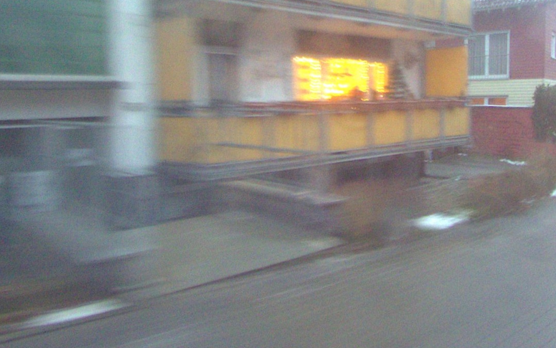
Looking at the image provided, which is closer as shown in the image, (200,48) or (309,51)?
(200,48)

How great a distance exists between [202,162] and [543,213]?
216 inches

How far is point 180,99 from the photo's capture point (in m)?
8.55

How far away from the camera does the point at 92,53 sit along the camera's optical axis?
8.42 m

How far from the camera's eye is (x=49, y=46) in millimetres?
7885

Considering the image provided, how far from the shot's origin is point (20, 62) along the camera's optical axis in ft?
25.1

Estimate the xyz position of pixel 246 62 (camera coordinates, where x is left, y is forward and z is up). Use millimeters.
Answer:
(673, 10556, 2253)

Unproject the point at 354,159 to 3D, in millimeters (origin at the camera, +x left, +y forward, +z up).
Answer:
(-1948, 13255, 362)

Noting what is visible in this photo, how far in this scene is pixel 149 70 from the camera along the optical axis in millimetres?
8997

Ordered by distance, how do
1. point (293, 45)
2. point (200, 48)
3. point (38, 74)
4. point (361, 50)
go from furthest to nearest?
point (361, 50)
point (293, 45)
point (200, 48)
point (38, 74)

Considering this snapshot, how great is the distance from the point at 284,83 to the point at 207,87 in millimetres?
1902

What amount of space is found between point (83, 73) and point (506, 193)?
7381 mm

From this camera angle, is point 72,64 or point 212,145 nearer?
point 212,145

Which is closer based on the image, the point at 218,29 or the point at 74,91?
the point at 74,91

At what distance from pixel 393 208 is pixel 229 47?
546 cm

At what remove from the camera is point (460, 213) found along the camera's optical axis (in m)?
8.02

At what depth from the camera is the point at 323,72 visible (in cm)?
1234

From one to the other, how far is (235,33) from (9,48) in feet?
14.2

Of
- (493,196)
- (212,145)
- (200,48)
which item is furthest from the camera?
(200,48)

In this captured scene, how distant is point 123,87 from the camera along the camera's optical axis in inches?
345

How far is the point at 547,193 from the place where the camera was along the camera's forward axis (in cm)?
1070

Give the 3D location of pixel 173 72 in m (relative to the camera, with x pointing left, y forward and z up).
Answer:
(1.80, 8.63, 1.67)

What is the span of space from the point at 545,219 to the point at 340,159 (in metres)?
3.94
